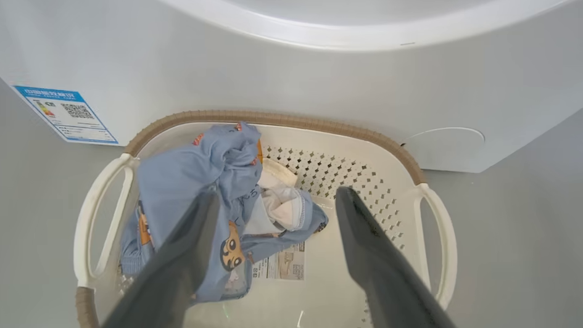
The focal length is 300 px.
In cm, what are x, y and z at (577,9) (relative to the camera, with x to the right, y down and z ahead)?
(20.3, -10.9, 20.4)

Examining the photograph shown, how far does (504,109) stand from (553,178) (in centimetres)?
29.4

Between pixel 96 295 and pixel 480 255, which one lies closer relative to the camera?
pixel 96 295

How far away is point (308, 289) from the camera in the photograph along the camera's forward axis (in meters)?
0.369

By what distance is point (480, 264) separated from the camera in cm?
41.9

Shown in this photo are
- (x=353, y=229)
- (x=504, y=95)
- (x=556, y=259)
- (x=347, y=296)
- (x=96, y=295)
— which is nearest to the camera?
(x=353, y=229)

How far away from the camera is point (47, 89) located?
11.01 inches

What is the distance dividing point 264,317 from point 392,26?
1.054 feet

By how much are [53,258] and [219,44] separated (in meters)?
0.317

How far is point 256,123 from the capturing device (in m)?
0.314

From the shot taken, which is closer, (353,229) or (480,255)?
(353,229)

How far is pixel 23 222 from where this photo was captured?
1.164ft

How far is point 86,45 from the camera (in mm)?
231

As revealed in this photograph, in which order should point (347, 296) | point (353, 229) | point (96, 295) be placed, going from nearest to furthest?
point (353, 229) < point (96, 295) < point (347, 296)

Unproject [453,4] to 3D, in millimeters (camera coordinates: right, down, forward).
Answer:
(121, -120, 221)

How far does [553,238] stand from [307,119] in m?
0.423

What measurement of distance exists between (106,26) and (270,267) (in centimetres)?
29.6

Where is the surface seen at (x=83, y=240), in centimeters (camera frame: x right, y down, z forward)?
(-15.3, 5.6, 22.2)

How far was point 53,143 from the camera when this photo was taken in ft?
1.316

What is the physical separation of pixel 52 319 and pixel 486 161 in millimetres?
561

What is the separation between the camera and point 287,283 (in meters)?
0.367

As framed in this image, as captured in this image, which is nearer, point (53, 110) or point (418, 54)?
point (418, 54)

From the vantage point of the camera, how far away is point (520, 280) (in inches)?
16.41
